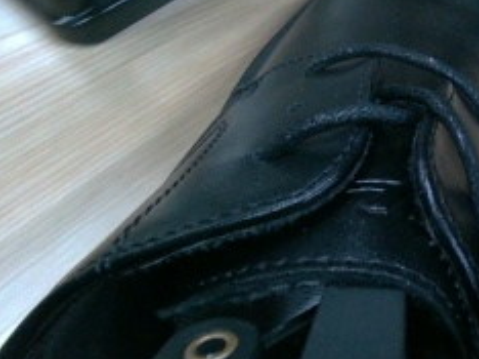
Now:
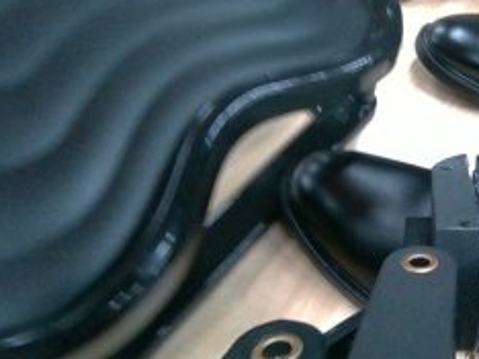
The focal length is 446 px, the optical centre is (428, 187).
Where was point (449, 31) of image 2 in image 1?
out of view
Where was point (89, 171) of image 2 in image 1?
out of view
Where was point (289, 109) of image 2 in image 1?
out of view
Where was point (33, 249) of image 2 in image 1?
out of view
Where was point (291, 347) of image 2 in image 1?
on the gripper
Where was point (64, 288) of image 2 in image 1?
out of view
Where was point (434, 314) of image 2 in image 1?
on the gripper
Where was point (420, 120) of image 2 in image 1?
out of view
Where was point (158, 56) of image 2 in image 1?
out of view
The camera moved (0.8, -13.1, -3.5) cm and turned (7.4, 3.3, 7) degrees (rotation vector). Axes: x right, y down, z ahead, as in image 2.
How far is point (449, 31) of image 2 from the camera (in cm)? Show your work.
Same point in image 1: out of view, so can't triangulate
Depth ≈ 36.5 cm
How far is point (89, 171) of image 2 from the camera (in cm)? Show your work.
Same point in image 1: out of view, so can't triangulate
Depth ≈ 17.0 cm
